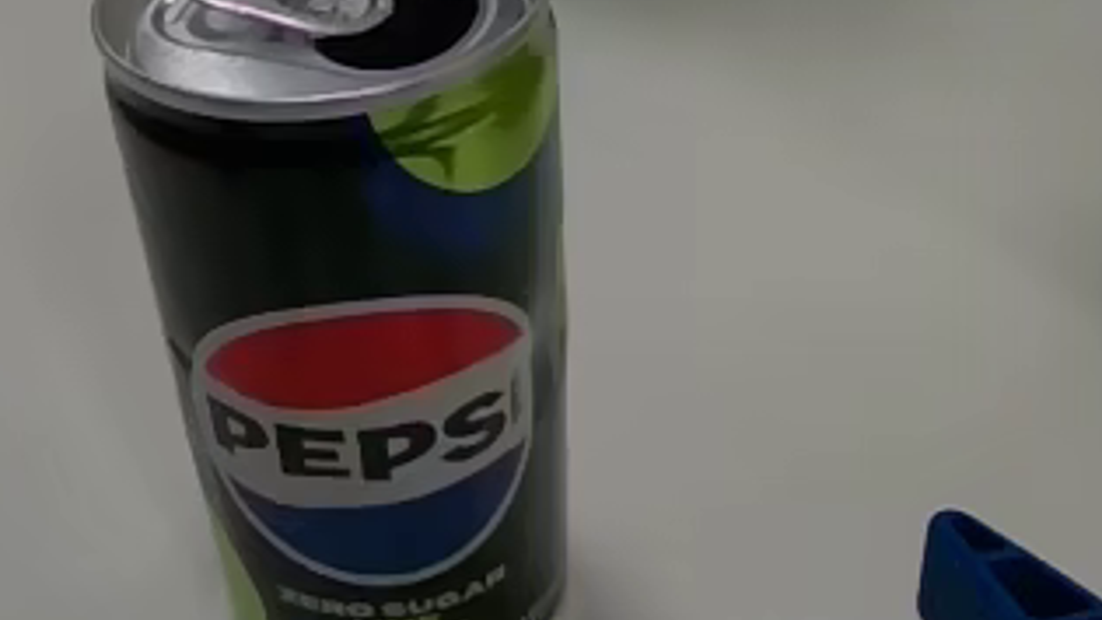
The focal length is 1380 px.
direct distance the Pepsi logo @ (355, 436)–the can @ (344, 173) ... 4 centimeters
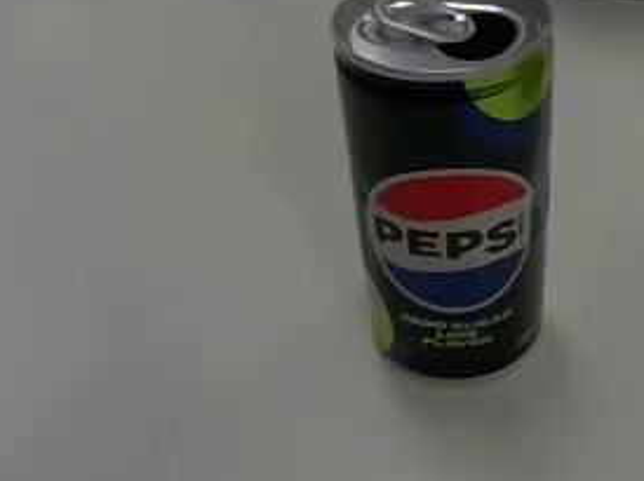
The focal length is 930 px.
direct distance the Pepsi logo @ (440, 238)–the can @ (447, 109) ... 4 centimeters
